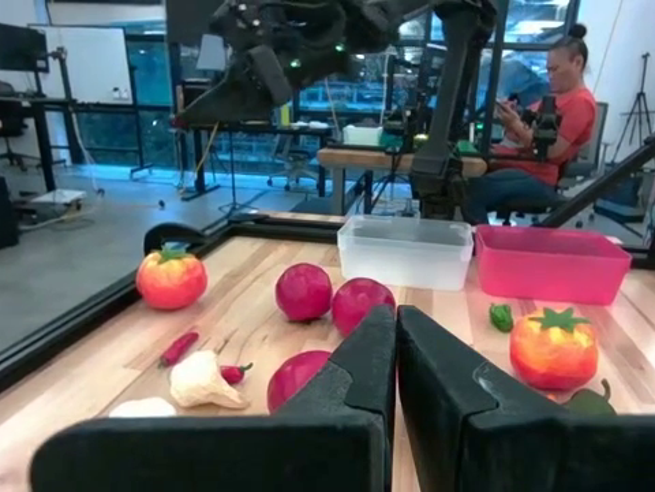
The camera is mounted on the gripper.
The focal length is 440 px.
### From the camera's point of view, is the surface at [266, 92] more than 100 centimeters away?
No.

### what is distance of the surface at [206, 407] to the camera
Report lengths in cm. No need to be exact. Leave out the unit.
36

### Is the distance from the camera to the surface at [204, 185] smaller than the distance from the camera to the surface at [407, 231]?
No.

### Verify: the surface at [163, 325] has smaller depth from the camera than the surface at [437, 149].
Yes.

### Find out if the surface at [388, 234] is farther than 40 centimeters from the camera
Yes.

